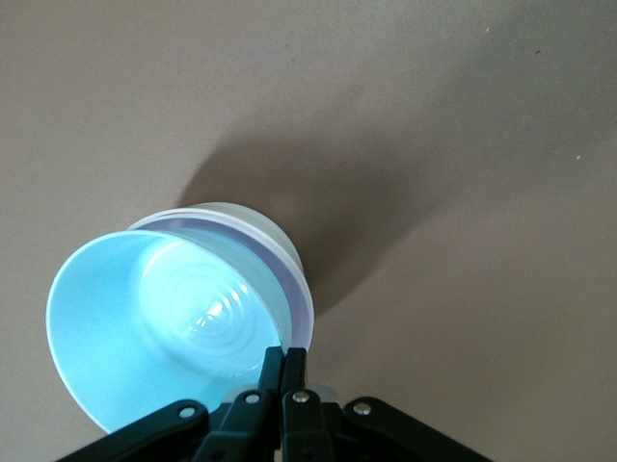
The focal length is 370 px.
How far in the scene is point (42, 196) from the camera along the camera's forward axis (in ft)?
0.755

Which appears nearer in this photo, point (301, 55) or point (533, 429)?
point (301, 55)

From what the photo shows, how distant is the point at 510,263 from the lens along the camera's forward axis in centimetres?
21.7

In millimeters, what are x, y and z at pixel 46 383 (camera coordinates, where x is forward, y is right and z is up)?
(290, -207, -119)

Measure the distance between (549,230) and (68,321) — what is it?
0.250m

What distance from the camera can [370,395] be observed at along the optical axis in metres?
0.260

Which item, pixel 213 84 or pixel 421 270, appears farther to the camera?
pixel 421 270

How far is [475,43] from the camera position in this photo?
17.8 cm

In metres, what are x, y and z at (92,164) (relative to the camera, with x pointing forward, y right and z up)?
(0.219, -0.130, 0.041)

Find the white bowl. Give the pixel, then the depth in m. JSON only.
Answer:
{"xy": [253, 223], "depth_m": 0.202}

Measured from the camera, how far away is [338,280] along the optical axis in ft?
0.764

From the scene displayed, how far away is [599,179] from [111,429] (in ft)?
0.888

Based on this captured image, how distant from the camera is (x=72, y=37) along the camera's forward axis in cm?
19.7

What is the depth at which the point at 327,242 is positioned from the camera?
0.224m

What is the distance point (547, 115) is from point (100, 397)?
0.841 ft

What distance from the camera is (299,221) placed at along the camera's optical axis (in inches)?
8.71

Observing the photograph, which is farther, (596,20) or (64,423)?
(64,423)

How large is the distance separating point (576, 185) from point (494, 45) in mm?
86

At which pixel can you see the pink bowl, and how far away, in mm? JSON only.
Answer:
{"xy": [294, 279], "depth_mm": 198}
